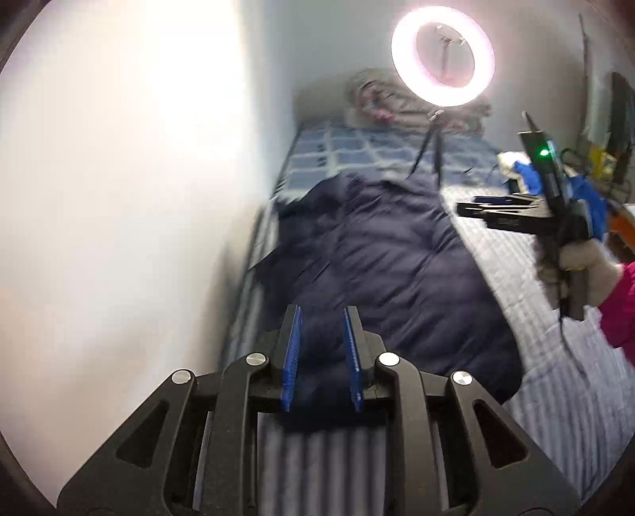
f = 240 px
Guess how far the wall seen at x=118, y=198 is from the lens. Measure in inches. Just the number. 6.1
20 inches — is point x=202, y=61 closer than that to the camera? Yes
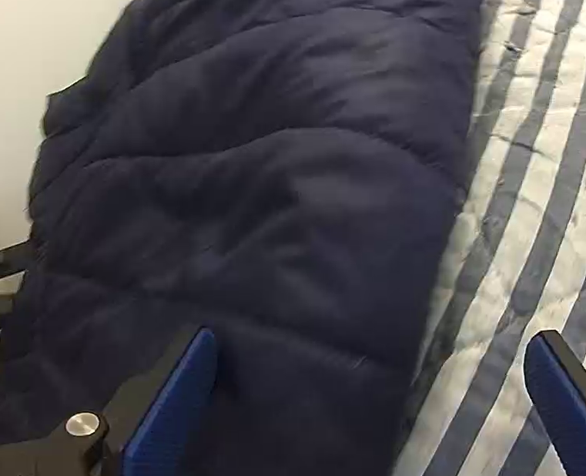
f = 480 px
Guess how far point x=11, y=15 is from the lens. Measure in inches. Just the number. 15.0
10 inches — is point x=18, y=93 closer than that to the camera? No
